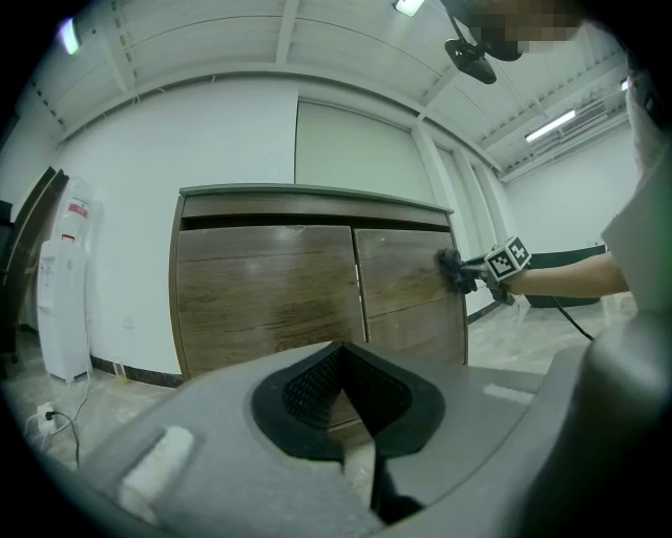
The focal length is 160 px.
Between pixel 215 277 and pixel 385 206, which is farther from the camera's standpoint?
pixel 385 206

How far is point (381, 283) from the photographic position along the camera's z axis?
0.348 metres

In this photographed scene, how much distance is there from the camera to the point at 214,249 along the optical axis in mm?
247

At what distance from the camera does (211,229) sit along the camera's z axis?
25.0 cm

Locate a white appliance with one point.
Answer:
[65, 283]

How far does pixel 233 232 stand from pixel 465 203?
2.738m

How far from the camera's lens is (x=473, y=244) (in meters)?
1.748

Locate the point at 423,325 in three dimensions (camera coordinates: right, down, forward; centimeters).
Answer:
(22.4, 15.8, 36.9)

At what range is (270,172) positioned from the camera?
0.852m

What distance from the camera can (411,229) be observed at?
0.406 meters

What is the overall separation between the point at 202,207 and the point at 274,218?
0.152 m

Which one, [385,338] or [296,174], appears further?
[296,174]

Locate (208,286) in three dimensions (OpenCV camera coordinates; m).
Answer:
(-0.230, 0.039, 0.235)

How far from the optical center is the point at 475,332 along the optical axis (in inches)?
39.83

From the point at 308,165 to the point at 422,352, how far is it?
1427 mm

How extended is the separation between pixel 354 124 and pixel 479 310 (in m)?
2.396

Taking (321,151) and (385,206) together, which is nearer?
(385,206)

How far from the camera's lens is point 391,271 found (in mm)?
360
